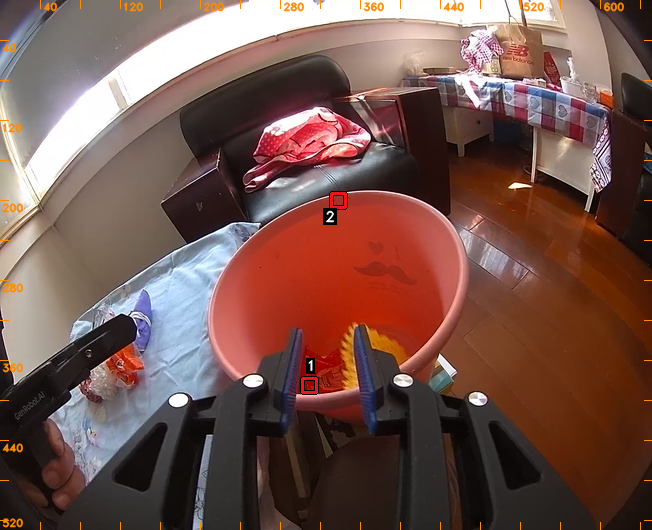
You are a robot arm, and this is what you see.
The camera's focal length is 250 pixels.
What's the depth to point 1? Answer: Approximately 250 mm.
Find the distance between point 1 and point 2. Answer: They're about 207 mm apart.
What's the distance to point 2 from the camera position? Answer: About 276 mm.
